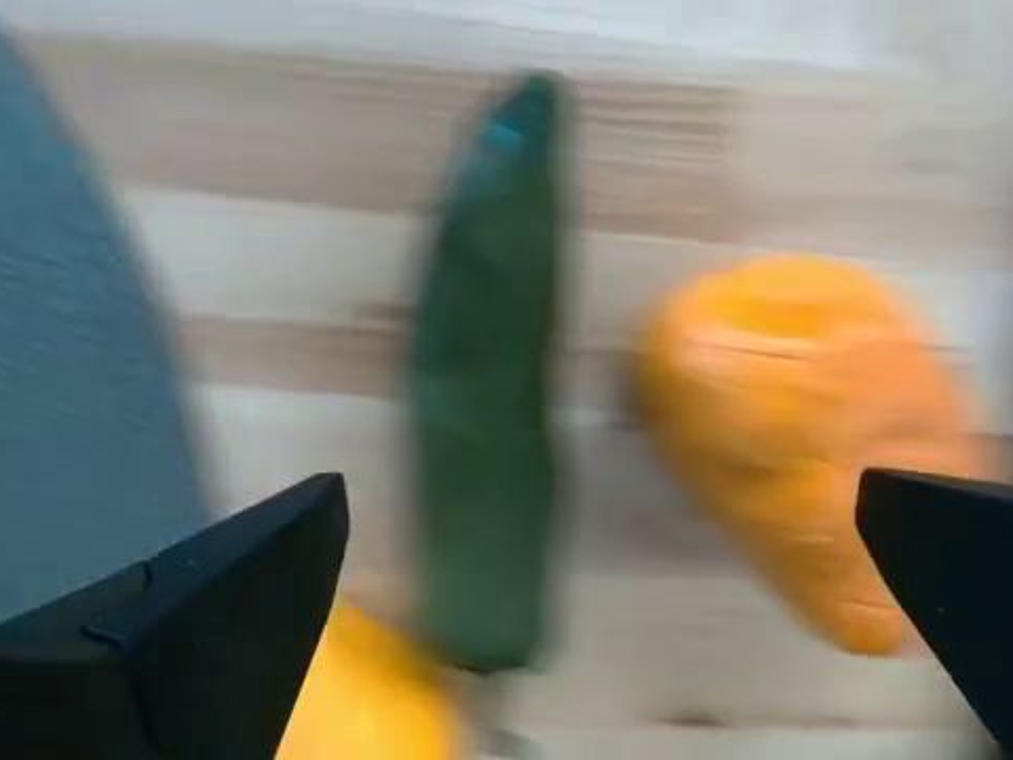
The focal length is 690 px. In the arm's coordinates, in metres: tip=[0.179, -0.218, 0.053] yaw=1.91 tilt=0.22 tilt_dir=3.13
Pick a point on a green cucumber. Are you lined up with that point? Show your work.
Green cucumber: at (486, 362)
Where the gripper would land: (564, 416)
Offset right in the picture ≈ -0.019 m
Offset up in the picture ≈ 0.017 m
Picture right, in the arm's axes = (cos(yaw), sin(yaw)) = (cos(1.91), sin(1.91)) = (-0.333, 0.943)
Picture up, in the arm's axes = (-sin(yaw), cos(yaw)) = (-0.943, -0.333)
Move = offset right × picture right + offset up × picture up = -0.019 × (-0.333, 0.943) + 0.017 × (-0.943, -0.333) = (-0.010, -0.024) m
Goal = tip + move = (0.179, -0.218) + (-0.010, -0.024) = (0.169, -0.242) m
Length of the move = √((-0.010)² + (-0.024)²) = 0.026 m
Lined up (within 0.02 m)? 0.026 ≥ 0.02, so no
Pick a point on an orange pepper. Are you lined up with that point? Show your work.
Orange pepper: at (805, 442)
Where the gripper would land: (564, 416)
Offset right in the picture ≈ 0.041 m
Offset up in the picture ≈ 0.005 m (as if seen from straight overhead; perspective puts the point's pixel below the landing spot)
Picture right, in the arm's axes = (cos(yaw), sin(yaw)) = (cos(1.91), sin(1.91)) = (-0.333, 0.943)
Picture up, in the arm's axes = (-sin(yaw), cos(yaw)) = (-0.943, -0.333)
Move = offset right × picture right + offset up × picture up = 0.041 × (-0.333, 0.943) + 0.005 × (-0.943, -0.333) = (-0.018, 0.037) m
Goal = tip + move = (0.179, -0.218) + (-0.018, 0.037) = (0.161, -0.181) m
Length of the move = √((-0.018)² + 0.037²) = 0.041 m
Lined up (within 0.02 m)? 0.041 ≥ 0.02, so no
